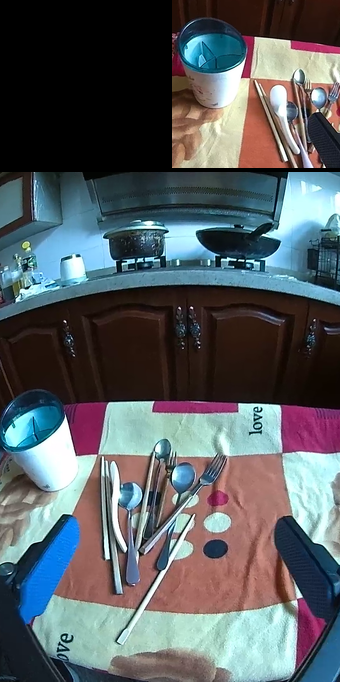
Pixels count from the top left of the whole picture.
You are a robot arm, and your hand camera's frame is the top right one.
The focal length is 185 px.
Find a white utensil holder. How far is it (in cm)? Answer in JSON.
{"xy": [212, 62], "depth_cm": 33.5}
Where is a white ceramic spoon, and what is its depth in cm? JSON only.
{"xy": [281, 107], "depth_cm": 34.3}
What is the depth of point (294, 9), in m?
0.800
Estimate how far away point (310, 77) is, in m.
0.435
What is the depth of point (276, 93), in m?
0.351
